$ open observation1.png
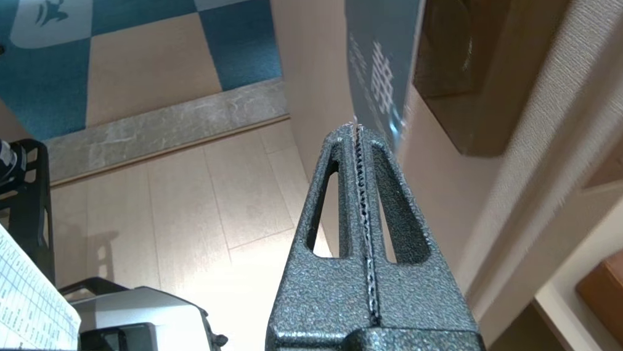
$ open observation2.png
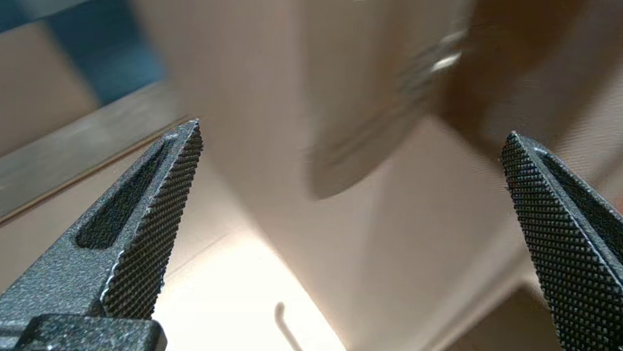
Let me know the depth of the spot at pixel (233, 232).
Approx. 113.8 cm.

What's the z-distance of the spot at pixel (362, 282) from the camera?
Approx. 54.6 cm.

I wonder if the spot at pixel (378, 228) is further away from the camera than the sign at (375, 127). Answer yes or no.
Yes.

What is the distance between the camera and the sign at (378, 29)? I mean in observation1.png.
Approx. 14.8 cm.

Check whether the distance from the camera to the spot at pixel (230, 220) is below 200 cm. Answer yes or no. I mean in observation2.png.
Yes.

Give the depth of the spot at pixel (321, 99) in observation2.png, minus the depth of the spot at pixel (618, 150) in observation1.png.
21.2 cm.

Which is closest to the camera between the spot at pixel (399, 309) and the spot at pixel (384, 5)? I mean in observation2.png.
The spot at pixel (384, 5).

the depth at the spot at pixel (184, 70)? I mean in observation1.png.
Approx. 171.9 cm.

